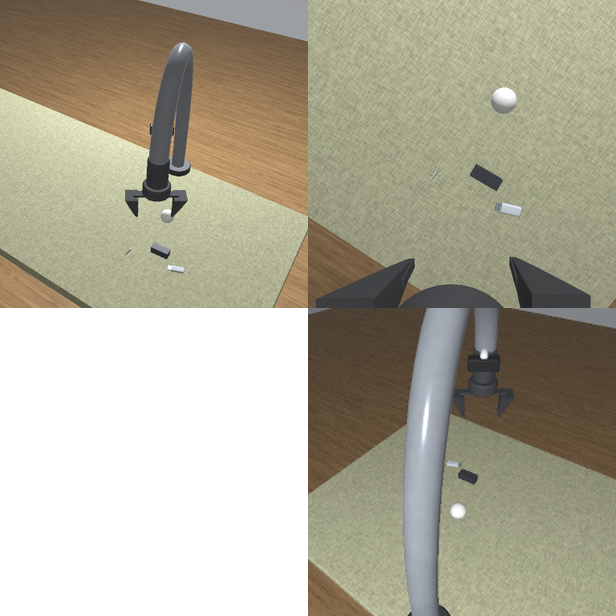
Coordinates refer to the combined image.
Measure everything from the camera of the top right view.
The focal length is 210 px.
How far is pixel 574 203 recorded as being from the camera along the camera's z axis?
341 mm

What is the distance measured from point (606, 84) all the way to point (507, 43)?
17.7cm

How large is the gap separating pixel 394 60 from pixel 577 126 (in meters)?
0.321

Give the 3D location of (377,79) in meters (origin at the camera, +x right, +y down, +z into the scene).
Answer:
(-0.138, -0.123, 0.350)

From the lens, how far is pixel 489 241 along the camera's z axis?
35.6 cm

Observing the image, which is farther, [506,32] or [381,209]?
[381,209]

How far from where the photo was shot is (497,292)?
1.184ft

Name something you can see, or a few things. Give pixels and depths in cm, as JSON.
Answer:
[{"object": "ball", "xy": [503, 100], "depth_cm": 29.9}, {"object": "block", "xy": [486, 177], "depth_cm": 32.8}, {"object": "plug", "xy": [508, 209], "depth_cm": 34.2}, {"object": "bolt", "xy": [436, 171], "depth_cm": 34.8}]

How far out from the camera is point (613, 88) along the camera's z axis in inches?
12.73

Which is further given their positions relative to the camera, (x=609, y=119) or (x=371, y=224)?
(x=371, y=224)

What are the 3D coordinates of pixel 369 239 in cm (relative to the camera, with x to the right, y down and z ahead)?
(-16.0, 14.8, 37.0)

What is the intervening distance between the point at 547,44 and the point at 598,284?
422mm

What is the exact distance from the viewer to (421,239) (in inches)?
14.32

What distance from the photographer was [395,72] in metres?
0.347

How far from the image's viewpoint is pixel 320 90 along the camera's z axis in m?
0.358

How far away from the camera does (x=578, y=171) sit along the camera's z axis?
337 millimetres

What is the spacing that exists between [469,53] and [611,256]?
425 mm

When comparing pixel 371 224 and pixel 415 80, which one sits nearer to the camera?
pixel 415 80
